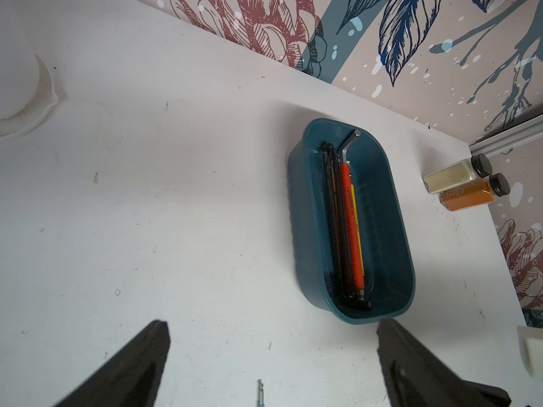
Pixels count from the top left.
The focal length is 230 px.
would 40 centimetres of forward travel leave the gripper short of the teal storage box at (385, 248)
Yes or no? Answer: no
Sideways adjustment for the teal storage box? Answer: right: 16.8 centimetres
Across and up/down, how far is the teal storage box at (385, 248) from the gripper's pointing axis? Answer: right: 16.8 centimetres, down: 12.9 centimetres
